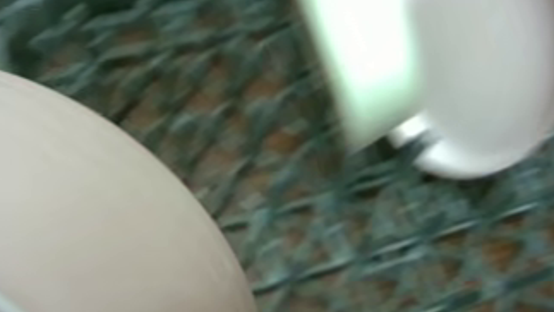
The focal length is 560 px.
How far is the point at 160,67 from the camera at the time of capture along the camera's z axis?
1.516 ft

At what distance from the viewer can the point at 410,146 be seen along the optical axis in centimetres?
40.9

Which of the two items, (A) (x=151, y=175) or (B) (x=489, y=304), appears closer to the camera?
(A) (x=151, y=175)

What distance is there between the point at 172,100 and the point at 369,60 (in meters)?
0.194

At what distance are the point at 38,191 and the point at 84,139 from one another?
0.019 m

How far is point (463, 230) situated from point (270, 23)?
233mm

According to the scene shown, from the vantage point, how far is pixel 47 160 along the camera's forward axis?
0.266 ft

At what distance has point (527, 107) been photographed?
13.93 inches

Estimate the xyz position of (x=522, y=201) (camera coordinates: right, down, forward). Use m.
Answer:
(0.189, 0.035, 0.436)

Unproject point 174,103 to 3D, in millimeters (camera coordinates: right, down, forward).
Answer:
(-85, -43, 454)

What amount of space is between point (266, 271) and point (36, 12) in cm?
27.5

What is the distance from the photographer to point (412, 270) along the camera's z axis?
0.415 meters

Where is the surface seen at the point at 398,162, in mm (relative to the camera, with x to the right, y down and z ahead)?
(95, 5, 441)

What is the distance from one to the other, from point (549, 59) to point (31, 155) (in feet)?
1.097

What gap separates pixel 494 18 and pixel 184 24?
0.248 metres

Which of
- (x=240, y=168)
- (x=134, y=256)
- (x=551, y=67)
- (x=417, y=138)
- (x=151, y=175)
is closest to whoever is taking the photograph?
(x=134, y=256)

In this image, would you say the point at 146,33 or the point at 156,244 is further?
the point at 146,33

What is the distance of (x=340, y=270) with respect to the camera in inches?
16.29

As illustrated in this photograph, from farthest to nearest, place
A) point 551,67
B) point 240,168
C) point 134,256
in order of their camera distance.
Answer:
point 240,168, point 551,67, point 134,256

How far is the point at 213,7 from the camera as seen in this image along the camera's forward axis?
47.8cm

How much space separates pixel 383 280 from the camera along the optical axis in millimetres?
412

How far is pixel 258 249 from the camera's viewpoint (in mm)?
414

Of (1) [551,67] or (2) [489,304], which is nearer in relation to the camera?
(1) [551,67]
